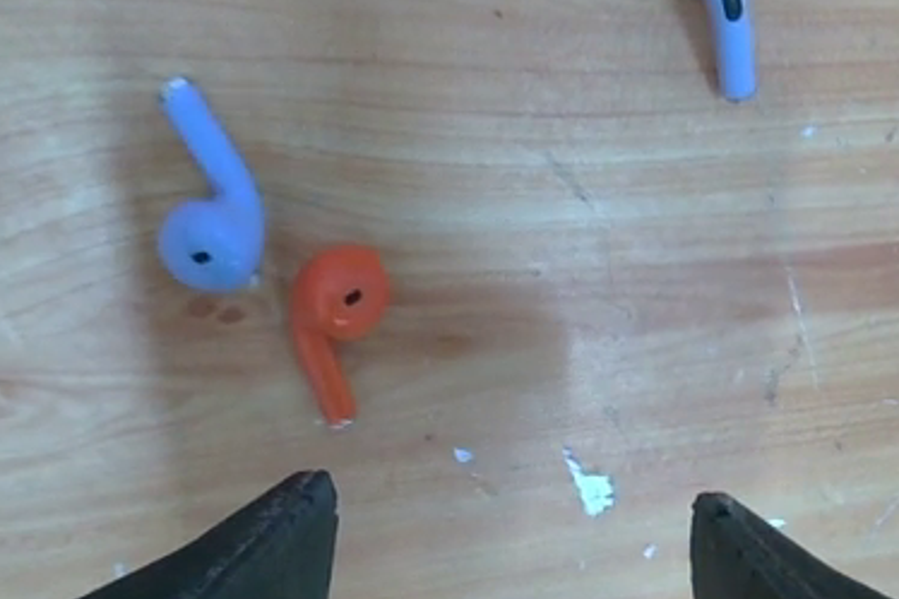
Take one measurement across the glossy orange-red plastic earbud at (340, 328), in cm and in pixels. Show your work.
Actual span ~ 3.2 cm
Opposite edges: (340, 246), (340, 424)
Span in the image = 424 - 246 = 178 px
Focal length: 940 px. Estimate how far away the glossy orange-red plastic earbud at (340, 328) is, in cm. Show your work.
Distance from the camera = focal length * actual span / span in the image = 940 * 3.2 / 178 = 16.9 cm
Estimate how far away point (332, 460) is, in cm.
17.6
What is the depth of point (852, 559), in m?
0.21
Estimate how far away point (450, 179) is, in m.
0.16
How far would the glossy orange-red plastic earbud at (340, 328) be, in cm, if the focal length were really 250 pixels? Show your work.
Distance from the camera = focal length * actual span / span in the image = 250 * 3.2 / 178 = 4.5 cm
